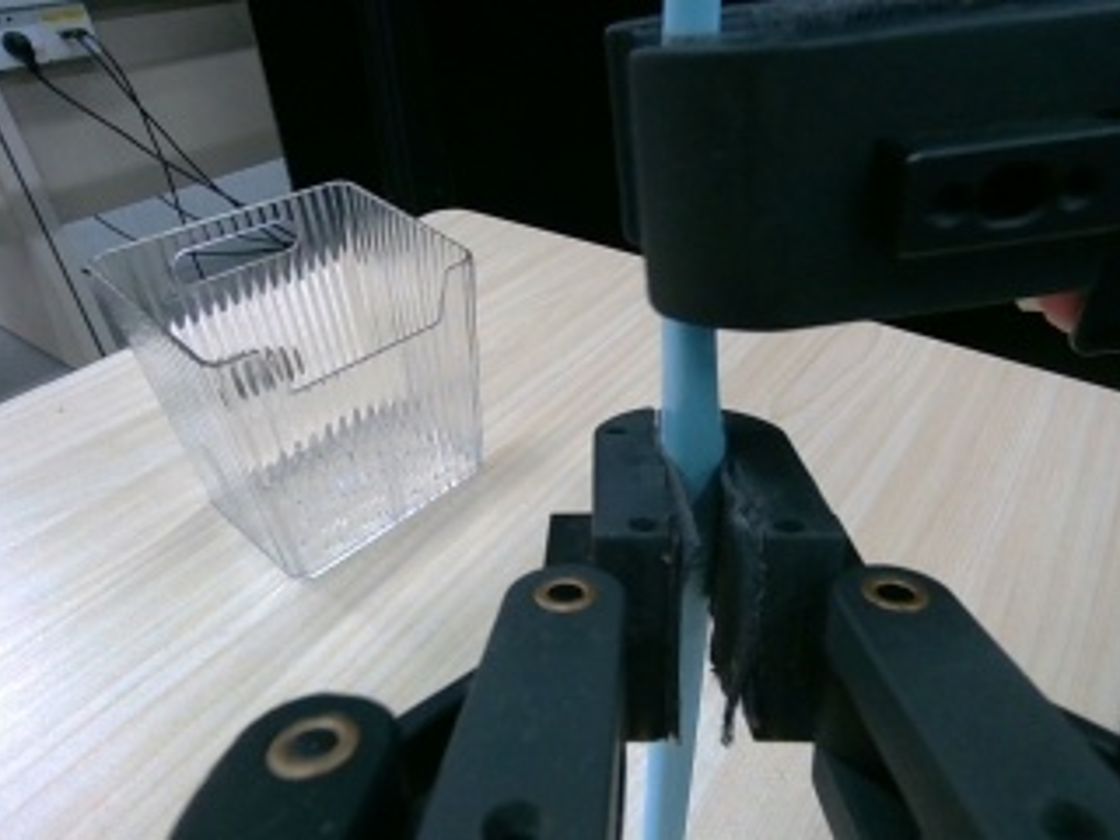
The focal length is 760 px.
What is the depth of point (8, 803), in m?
0.229
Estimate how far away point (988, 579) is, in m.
0.305
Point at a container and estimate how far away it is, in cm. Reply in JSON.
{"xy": [292, 306], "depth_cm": 33.5}
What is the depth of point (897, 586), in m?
0.071
